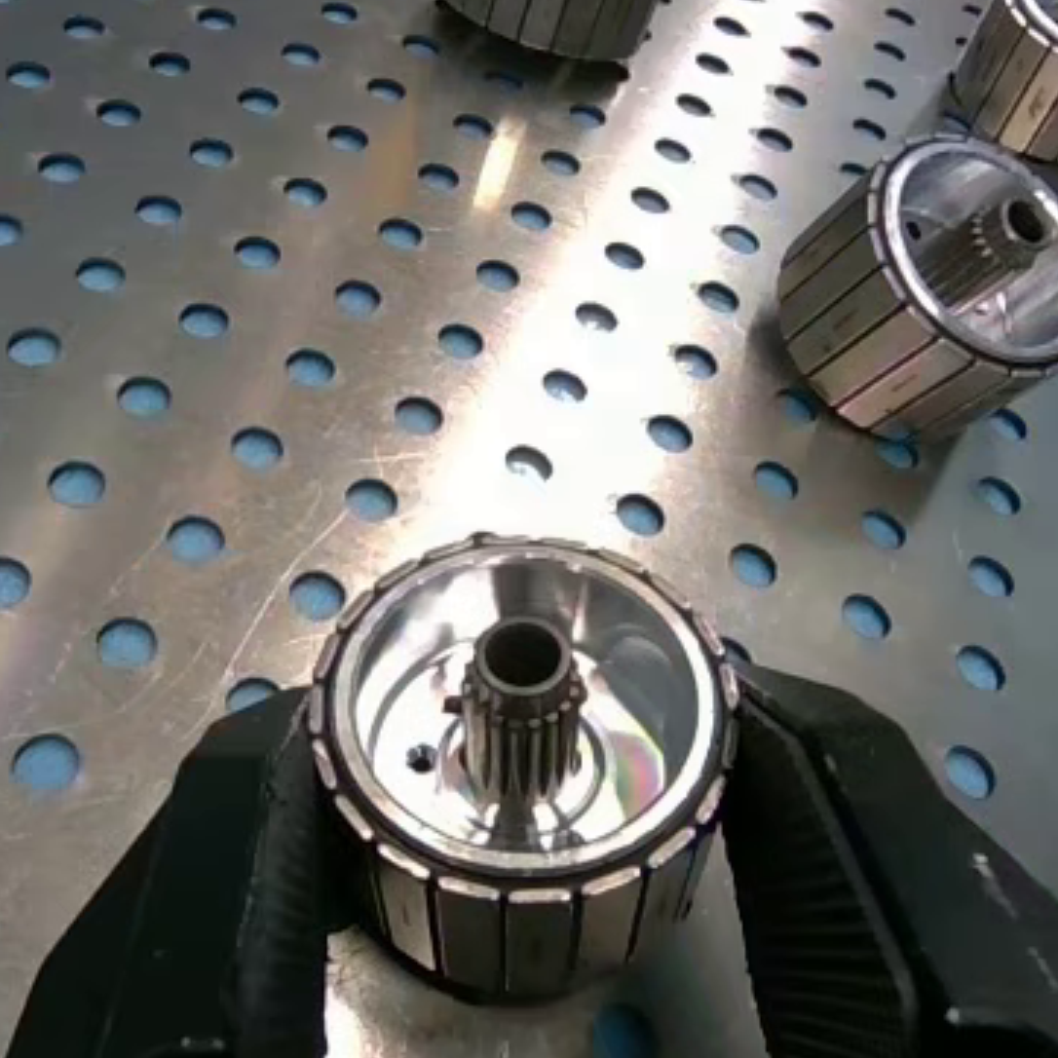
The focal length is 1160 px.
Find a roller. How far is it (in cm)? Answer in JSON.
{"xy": [533, 723], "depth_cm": 9.5}
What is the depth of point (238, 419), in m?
0.138
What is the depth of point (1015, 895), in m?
0.070
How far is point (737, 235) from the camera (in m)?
0.179
